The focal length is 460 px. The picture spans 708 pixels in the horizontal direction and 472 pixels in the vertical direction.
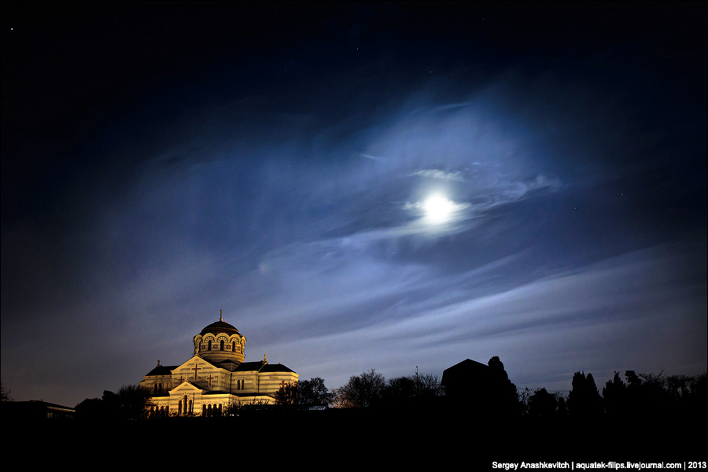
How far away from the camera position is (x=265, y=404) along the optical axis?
7031 cm

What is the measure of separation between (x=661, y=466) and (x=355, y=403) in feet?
202

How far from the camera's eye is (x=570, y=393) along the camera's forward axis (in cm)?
5047

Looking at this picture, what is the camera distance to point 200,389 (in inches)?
3088

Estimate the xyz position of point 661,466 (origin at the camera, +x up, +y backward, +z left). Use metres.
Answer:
(-8.07, -16.12, -10.74)

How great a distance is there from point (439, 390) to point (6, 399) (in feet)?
179

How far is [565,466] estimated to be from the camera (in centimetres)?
1602

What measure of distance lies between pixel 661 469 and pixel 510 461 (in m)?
5.15

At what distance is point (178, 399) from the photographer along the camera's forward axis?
256 feet

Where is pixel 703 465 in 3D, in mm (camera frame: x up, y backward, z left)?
(-8103, -16297, -12356)

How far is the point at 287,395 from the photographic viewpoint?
249ft

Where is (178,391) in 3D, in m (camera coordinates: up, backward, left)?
(-26.38, -78.31, 29.85)

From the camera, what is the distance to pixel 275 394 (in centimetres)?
7956

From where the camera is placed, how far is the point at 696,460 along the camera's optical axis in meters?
16.4

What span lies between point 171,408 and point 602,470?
76038 mm

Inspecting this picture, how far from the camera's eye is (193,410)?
76.7m
